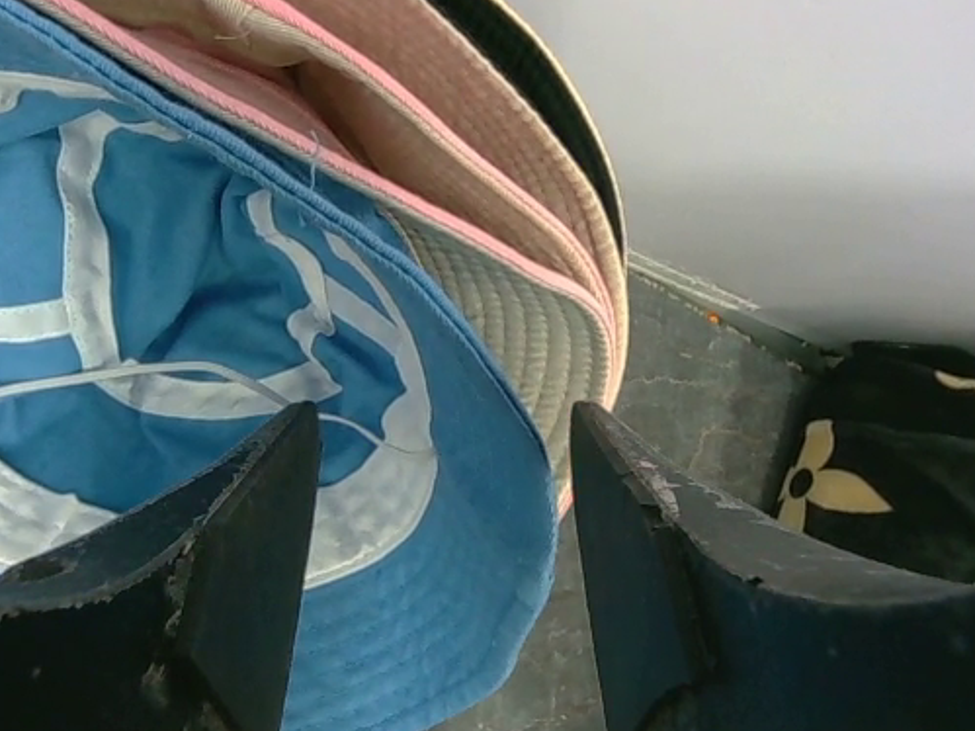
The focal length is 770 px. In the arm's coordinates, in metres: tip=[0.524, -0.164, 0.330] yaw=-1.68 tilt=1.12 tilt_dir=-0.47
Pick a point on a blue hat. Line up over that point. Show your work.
Blue hat: at (112, 286)
Going straight down, the gripper lands at: (177, 420)
Error right in the image: about -0.030 m
Error up in the image: about 0.046 m
Image right, in the arm's axes = (cos(yaw), sin(yaw)) = (cos(-1.68), sin(-1.68)) = (-0.109, -0.994)
Image up, in the arm's axes = (-sin(yaw), cos(yaw)) = (0.994, -0.109)
Move = error right * image right + error up * image up = -0.030 * (-0.109, -0.994) + 0.046 * (0.994, -0.109) = (0.049, 0.025) m
New position = tip + move = (0.524, -0.164) + (0.049, 0.025) = (0.573, -0.139) m
Length of the move = sqrt(0.049^2 + 0.025^2) = 0.055 m
Lined up to begin with (within 0.02 m)? 0.055 >= 0.02, so no
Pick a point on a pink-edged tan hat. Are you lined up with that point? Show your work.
Pink-edged tan hat: at (307, 30)
Going straight down, the gripper lands at: (177, 420)
Error right in the image: about -0.033 m, ignoring height (the point only appears right of the landing spot because of the viewpoint)
Error up in the image: about 0.069 m
Image right, in the arm's axes = (cos(yaw), sin(yaw)) = (cos(-1.68), sin(-1.68)) = (-0.109, -0.994)
Image up, in the arm's axes = (-sin(yaw), cos(yaw)) = (0.994, -0.109)
Move = error right * image right + error up * image up = -0.033 * (-0.109, -0.994) + 0.069 * (0.994, -0.109) = (0.072, 0.025) m
New position = tip + move = (0.524, -0.164) + (0.072, 0.025) = (0.596, -0.139) m
Length of the move = sqrt(0.072^2 + 0.025^2) = 0.076 m
Lined up (within 0.02 m)? 0.076 >= 0.02, so no
